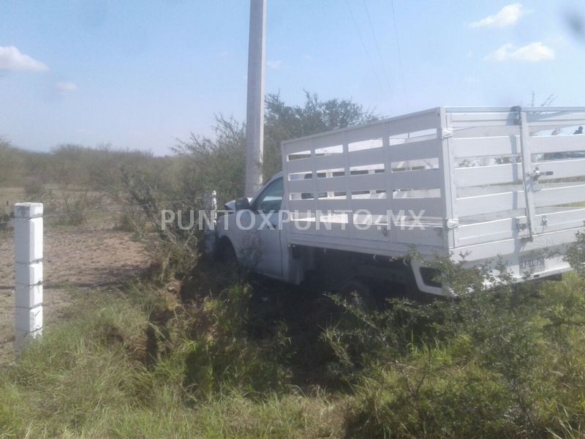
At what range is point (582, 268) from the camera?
3.86 meters

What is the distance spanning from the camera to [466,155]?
14.5 feet

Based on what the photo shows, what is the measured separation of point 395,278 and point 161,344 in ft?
7.49

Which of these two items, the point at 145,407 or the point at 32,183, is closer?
the point at 145,407

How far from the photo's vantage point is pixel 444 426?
3400mm

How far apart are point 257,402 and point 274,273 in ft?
8.40

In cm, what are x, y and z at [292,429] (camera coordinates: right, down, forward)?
(0, 149, 383)

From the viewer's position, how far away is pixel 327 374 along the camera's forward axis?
4.68 meters

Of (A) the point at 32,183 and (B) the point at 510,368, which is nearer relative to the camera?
(B) the point at 510,368

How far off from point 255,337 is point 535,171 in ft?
10.4

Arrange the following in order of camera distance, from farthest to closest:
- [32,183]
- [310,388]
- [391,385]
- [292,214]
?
[32,183] > [292,214] > [310,388] > [391,385]

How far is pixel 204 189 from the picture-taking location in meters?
7.64

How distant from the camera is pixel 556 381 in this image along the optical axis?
11.9ft

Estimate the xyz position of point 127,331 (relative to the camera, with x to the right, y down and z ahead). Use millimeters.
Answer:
(-1564, 1058, 5117)

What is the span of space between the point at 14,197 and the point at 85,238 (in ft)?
16.2

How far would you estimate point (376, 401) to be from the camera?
3.83 m

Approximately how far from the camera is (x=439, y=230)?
14.2ft

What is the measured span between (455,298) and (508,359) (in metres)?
1.09

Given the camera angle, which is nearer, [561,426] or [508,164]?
[561,426]

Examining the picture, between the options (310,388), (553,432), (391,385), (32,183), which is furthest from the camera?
(32,183)

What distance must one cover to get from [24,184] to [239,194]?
949 cm

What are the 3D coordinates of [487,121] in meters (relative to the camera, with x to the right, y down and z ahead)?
(1.70, -0.85, 4.70)

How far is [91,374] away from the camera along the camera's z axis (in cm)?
436
